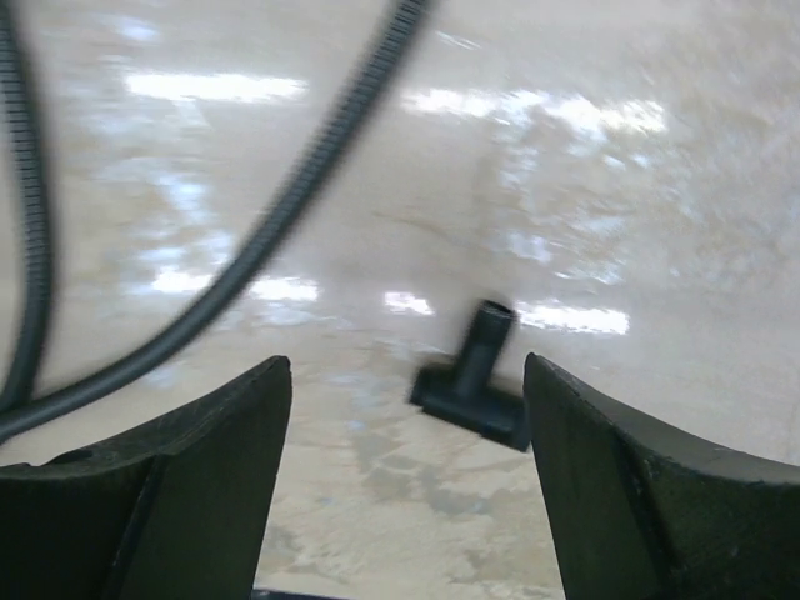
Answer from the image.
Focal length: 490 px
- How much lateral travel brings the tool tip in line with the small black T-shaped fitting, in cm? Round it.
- right by 2 cm
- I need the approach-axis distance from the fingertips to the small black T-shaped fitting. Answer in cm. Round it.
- around 4 cm
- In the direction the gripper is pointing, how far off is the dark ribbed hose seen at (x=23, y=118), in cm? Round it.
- around 13 cm
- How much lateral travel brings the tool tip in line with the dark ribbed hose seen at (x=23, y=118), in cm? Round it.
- left by 18 cm
